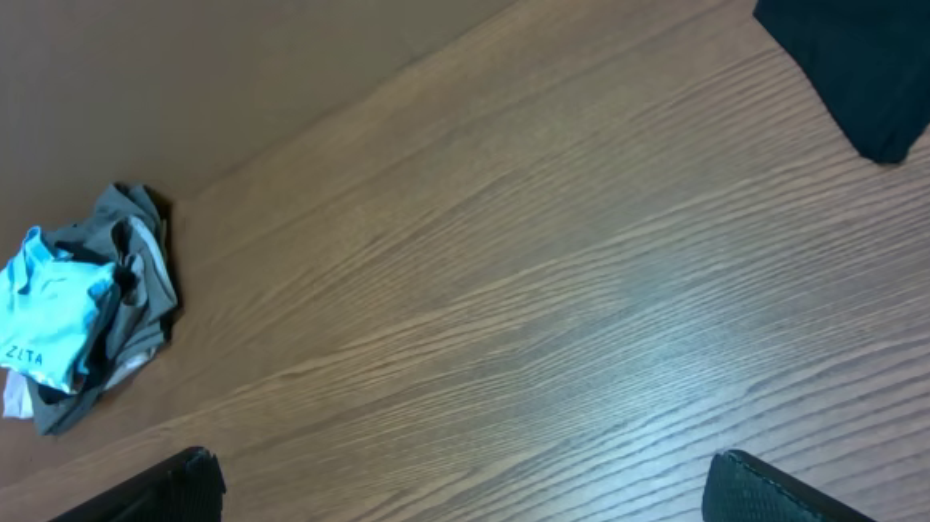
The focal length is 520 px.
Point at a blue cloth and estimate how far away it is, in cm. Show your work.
Pixel: (45, 311)
Endpoints: (18, 371), (70, 257)
Apparent span = √((70 - 18)² + (371 - 257)²) = 125 px
Physical span ≈ 15.7 cm
Depth = focal length × physical span / apparent span = 520 × 15.7 / 125 = 65.3 cm
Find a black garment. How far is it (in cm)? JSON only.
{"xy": [885, 53], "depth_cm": 42.6}
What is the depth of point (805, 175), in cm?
42.4
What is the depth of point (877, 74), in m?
0.42
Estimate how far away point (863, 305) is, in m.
0.37
